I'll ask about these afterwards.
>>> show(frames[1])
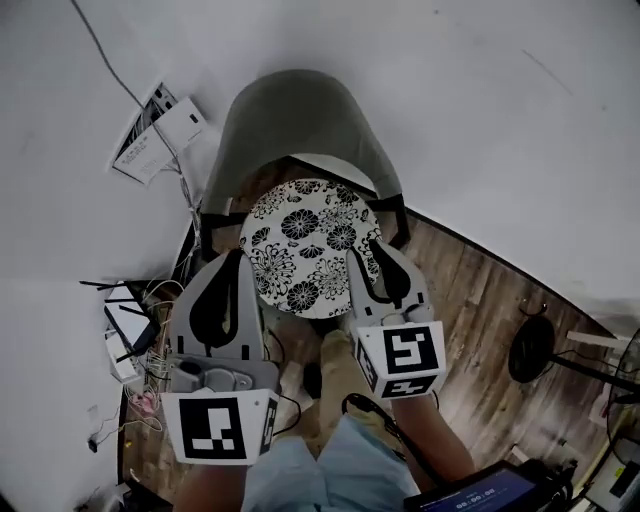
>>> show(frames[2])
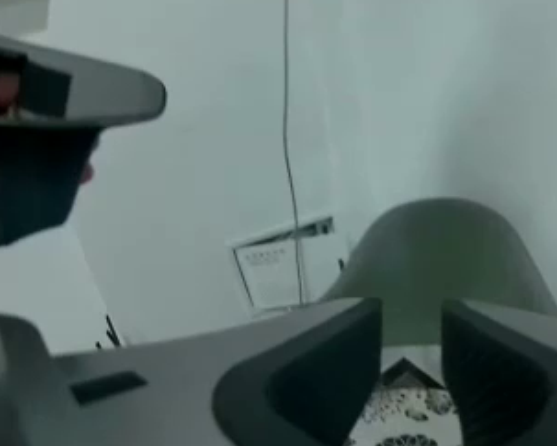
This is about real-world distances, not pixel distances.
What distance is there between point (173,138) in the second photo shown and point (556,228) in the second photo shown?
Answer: Measured point to point, point (173,138) in the second photo shown and point (556,228) in the second photo shown are 31.6 inches apart.
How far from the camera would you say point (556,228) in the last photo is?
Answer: The distance from the camera to point (556,228) in the last photo is 11.0 inches.
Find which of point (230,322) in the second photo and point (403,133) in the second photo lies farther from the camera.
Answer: Between point (230,322) in the second photo and point (403,133) in the second photo, the object deeper in the scene is point (230,322) in the second photo.
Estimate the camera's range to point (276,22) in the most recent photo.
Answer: The distance between the lens and point (276,22) in the most recent photo is 26.0 inches.
